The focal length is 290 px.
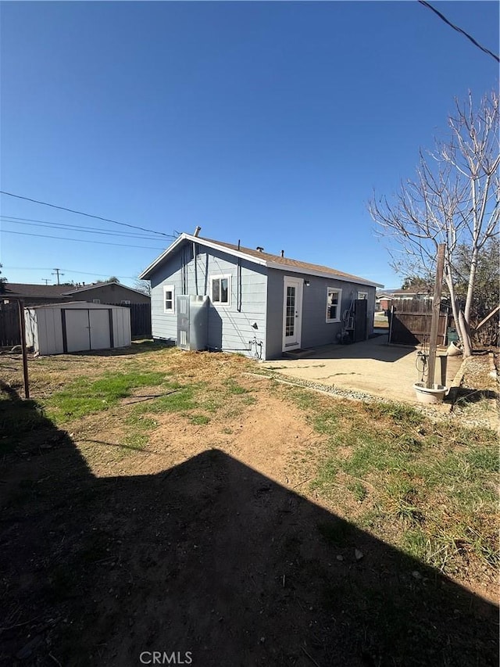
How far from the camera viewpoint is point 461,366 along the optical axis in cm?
809

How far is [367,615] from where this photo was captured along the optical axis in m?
1.57

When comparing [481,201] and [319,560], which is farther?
[481,201]

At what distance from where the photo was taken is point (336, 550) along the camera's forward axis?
80.0 inches

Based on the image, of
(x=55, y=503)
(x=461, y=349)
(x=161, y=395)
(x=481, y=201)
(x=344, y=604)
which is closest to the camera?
(x=344, y=604)

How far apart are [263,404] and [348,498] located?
254cm

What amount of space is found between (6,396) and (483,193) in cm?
1277

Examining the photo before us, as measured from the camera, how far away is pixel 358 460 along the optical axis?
317cm

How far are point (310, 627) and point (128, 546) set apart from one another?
1302 millimetres

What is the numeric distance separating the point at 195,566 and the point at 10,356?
11.4 meters

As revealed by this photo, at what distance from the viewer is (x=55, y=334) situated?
10523 millimetres

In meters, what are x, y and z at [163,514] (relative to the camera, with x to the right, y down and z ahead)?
(-0.72, 1.51, 2.41)

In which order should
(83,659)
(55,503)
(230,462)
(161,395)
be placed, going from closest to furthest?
1. (83,659)
2. (55,503)
3. (230,462)
4. (161,395)

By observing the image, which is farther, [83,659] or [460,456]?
[460,456]

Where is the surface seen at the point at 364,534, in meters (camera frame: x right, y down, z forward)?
(0.86, 1.51, 2.17)

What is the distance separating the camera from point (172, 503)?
2.54 metres

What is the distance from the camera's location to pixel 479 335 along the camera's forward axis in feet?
36.3

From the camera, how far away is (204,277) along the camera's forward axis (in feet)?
35.3

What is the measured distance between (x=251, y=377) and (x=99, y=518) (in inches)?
189

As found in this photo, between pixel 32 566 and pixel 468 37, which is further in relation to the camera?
pixel 468 37

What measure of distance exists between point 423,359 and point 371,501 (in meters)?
4.71

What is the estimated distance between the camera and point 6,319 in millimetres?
11852

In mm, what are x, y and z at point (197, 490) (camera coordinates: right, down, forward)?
(-500, 1488, 2732)
